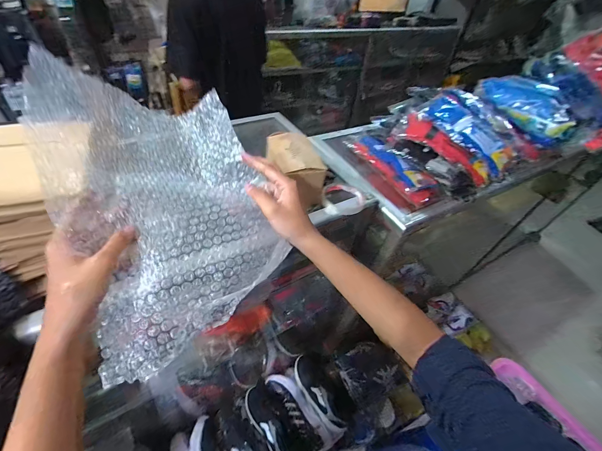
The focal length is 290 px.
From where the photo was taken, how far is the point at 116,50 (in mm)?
1487

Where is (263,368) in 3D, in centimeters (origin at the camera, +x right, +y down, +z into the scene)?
(-13.7, 52.0, 105.4)

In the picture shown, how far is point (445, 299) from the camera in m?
1.397

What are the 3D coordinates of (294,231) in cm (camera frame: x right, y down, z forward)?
(-0.8, 0.7, 36.7)

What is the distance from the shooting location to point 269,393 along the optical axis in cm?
99.8

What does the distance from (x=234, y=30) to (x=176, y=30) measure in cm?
20.8

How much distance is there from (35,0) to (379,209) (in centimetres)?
178.4

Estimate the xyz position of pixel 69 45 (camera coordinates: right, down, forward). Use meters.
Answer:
(-1.159, -0.900, 1.368)

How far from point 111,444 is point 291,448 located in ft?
1.628

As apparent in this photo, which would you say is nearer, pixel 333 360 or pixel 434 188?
pixel 434 188

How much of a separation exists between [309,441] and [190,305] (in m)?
0.885

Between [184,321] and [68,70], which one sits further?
[68,70]

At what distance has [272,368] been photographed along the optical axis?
3.475 ft

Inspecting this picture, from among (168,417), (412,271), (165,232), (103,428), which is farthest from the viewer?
(412,271)

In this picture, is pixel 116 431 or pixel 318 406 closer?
pixel 116 431

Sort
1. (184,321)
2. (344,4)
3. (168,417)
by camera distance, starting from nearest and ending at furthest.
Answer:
(184,321), (168,417), (344,4)

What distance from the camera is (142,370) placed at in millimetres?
272

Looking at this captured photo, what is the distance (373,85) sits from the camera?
7.744 feet

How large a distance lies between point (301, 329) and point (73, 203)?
931mm

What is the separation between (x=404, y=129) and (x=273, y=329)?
2.708ft

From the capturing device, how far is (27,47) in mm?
1269

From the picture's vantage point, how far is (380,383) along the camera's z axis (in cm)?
102.5

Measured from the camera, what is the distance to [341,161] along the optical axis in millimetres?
723
